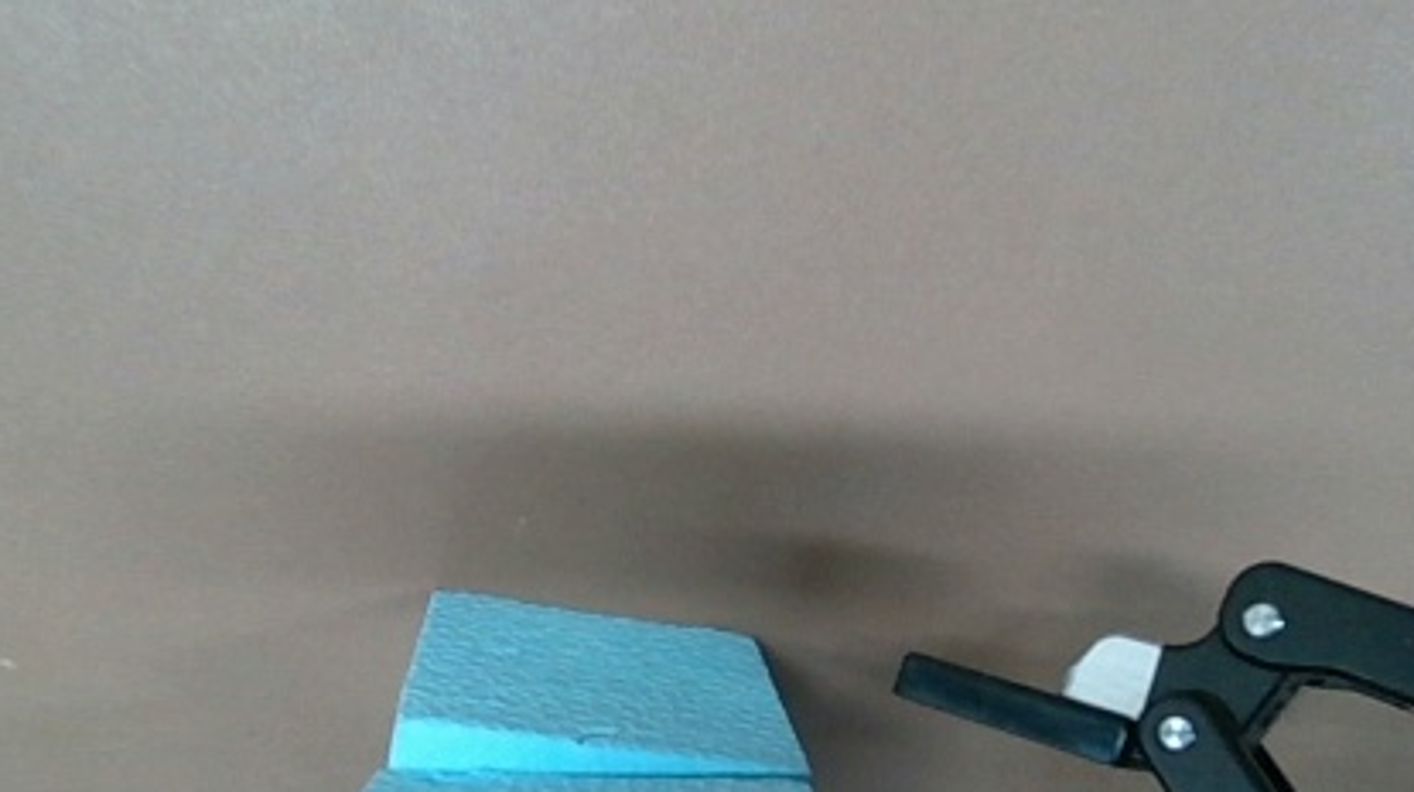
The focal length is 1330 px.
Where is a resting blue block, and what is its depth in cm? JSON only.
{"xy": [520, 687], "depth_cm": 19.2}
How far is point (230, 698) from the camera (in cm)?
23.9
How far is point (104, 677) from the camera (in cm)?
23.6
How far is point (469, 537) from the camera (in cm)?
23.5
